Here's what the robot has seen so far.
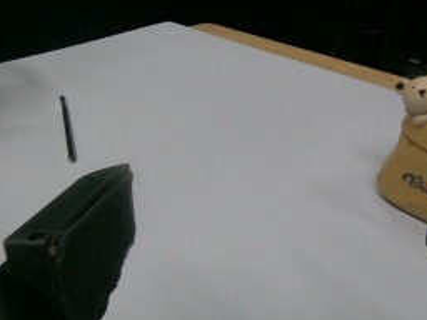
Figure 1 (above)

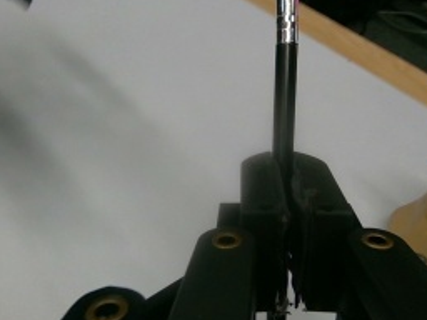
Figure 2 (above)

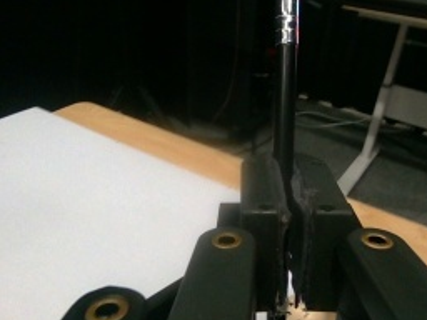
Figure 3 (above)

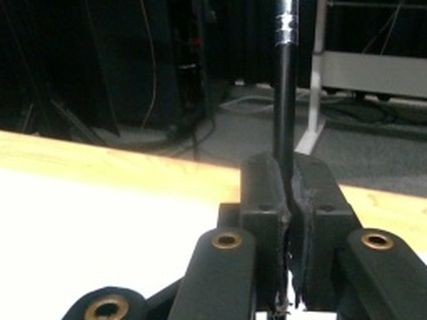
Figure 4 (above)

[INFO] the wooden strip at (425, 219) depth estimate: 318 millimetres
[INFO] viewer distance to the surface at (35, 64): 1403 millimetres
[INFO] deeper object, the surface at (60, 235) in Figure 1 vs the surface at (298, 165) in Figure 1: The surface at (298, 165) in Figure 1
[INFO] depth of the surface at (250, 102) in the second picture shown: 361 millimetres
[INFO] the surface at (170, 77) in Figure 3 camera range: 1670 millimetres
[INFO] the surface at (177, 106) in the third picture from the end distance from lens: 350 millimetres
